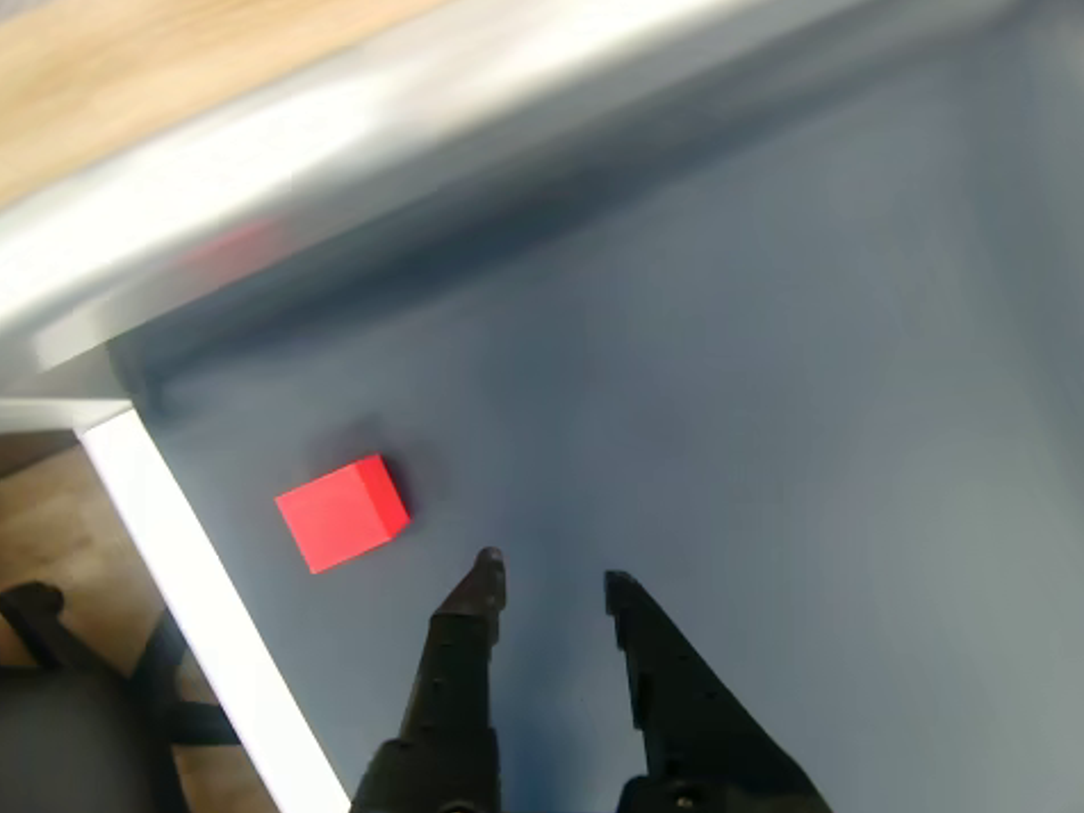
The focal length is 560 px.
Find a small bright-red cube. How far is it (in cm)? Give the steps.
Position in the image: (347, 513)
Endpoints: (328, 472), (364, 551)
Size in pixels = √((364 − 328)² + (551 − 472)²) = 87 px
True size ≈ 3.0 cm
Distance from the camera = focal length × true size ÷ size in pixels = 560 × 3.0 ÷ 87 = 19.3 cm
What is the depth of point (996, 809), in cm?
24.5
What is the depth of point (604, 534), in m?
0.233
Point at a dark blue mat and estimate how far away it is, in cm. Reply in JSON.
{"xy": [832, 354], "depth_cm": 23.6}
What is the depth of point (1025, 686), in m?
0.245
